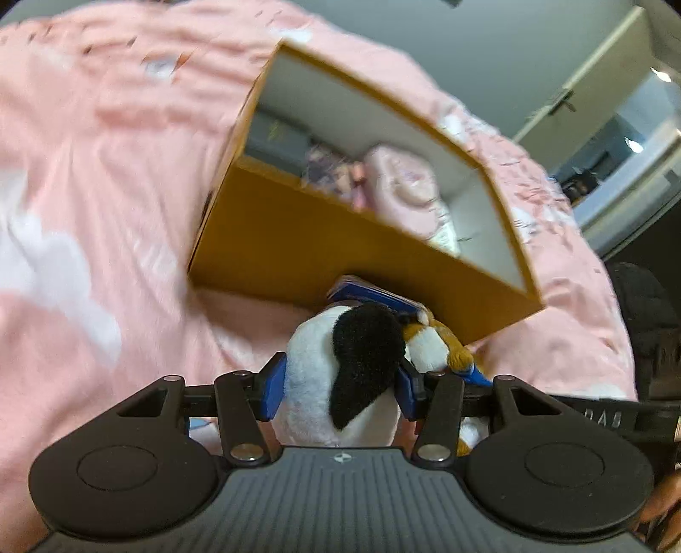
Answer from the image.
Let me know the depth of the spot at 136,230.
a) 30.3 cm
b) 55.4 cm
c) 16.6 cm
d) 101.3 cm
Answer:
c
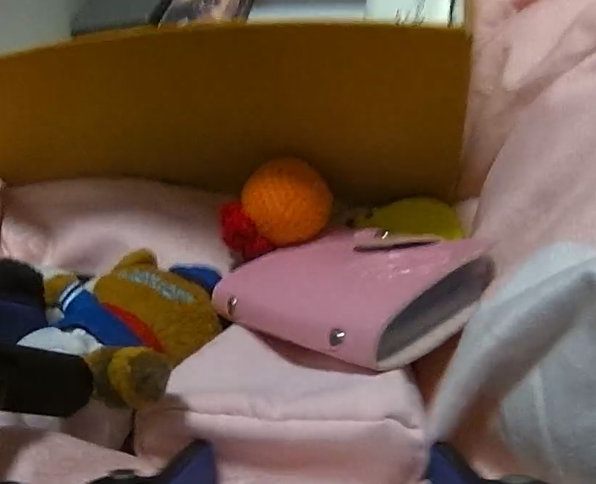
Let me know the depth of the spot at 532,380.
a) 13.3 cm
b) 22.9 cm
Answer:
a
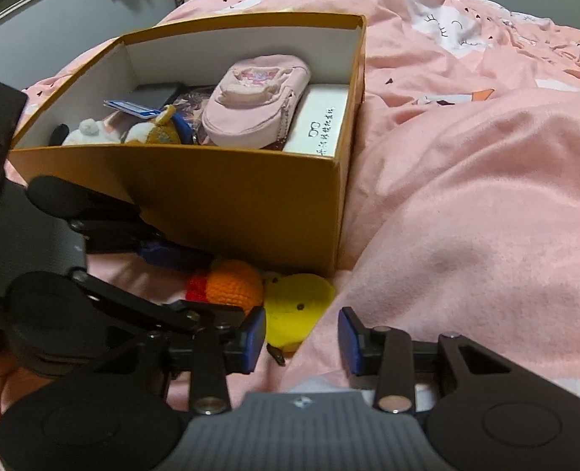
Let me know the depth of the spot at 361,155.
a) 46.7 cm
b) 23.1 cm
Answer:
b
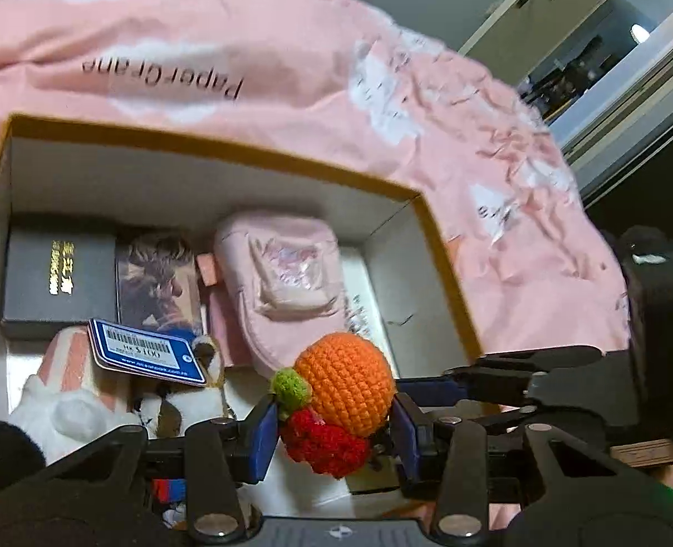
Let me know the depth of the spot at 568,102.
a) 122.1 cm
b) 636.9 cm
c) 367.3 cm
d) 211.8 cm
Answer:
c
